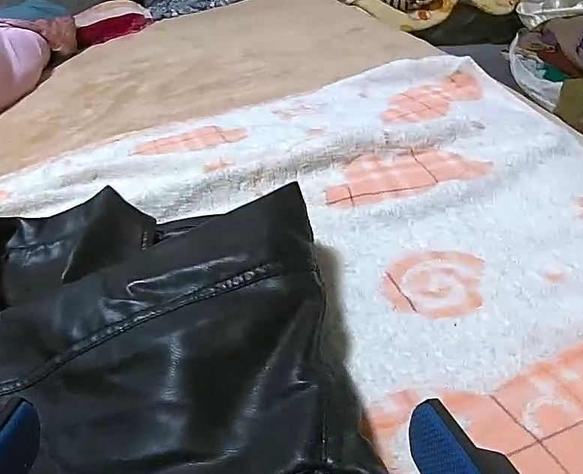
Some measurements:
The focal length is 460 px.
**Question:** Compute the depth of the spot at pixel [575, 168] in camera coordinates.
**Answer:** 36.1 cm

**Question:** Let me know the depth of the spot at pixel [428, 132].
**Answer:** 43.7 cm

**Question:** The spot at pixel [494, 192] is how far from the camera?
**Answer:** 34.7 cm

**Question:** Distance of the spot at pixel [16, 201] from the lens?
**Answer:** 44.3 cm

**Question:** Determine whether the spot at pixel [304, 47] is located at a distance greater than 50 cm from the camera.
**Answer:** Yes

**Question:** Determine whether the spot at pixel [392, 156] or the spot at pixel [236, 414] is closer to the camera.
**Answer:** The spot at pixel [236, 414]

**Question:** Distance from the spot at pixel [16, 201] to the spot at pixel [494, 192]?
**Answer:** 47.6 cm

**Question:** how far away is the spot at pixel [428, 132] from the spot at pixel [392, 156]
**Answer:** 5.9 cm

